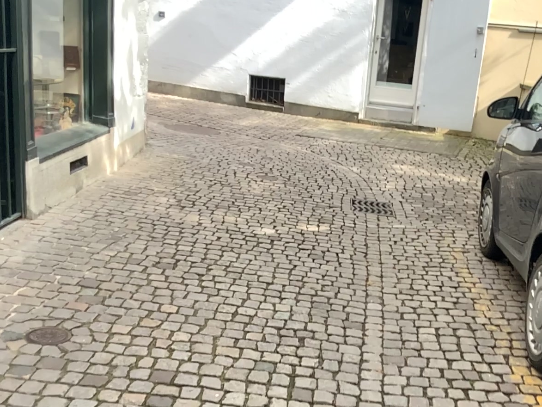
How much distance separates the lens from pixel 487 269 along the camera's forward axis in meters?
4.76

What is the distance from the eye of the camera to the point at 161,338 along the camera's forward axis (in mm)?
3333

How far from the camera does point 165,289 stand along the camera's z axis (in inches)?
155

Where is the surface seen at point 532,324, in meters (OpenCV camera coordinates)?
(1.21, 0.56, 3.31)

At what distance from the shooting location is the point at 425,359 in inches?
132

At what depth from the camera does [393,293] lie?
426cm

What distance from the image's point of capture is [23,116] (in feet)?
16.0

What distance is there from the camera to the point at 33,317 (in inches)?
134

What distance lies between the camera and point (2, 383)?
2.77 m

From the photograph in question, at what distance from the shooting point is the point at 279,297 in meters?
4.04
